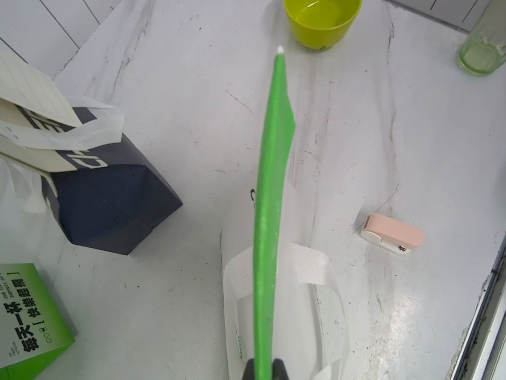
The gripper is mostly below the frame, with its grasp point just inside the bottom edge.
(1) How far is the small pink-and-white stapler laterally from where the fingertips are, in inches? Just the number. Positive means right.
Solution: +6.1
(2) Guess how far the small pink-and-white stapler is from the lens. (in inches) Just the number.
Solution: 12.0
